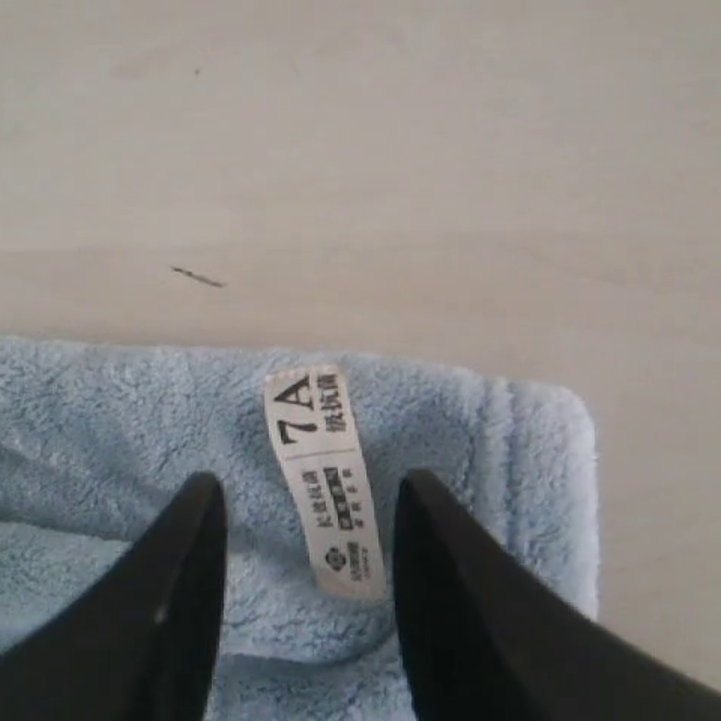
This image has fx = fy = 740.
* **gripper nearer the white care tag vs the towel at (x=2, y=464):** white care tag
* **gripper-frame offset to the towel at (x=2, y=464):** 8.9 cm to the left, then 4.1 cm down, then 9.0 cm forward
